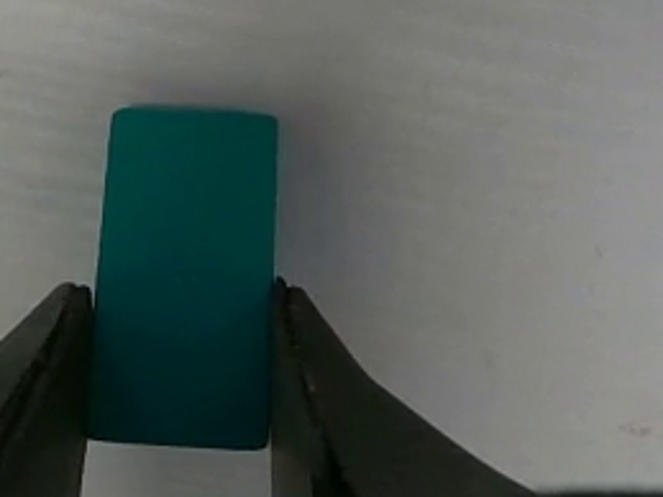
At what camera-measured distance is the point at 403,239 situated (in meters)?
0.163

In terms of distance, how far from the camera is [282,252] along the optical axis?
16.4cm

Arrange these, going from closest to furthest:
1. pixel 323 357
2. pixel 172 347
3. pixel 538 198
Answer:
pixel 323 357 < pixel 172 347 < pixel 538 198

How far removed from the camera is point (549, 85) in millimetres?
152

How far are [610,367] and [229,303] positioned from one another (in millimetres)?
70

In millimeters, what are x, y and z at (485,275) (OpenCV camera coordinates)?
(24, 4, 166)

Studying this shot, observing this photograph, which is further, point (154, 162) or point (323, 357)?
point (154, 162)

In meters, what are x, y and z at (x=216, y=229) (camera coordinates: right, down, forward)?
(-0.017, -0.003, 0.143)

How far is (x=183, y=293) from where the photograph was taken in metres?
0.140

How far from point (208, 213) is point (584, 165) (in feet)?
0.192

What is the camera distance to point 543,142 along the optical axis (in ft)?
0.511

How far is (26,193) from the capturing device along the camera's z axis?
0.160m

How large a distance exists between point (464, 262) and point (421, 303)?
0.033 feet

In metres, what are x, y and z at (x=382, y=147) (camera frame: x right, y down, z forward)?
(0.008, -0.016, 0.156)

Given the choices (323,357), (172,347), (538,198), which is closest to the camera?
(323,357)

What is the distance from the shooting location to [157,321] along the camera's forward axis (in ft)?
0.454

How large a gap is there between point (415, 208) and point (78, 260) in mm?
56

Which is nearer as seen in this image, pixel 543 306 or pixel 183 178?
pixel 183 178

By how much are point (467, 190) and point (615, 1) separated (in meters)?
0.035

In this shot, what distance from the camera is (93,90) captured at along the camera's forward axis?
15.2cm

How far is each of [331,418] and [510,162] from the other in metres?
0.073

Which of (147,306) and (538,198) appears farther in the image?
(538,198)

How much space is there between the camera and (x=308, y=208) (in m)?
0.161
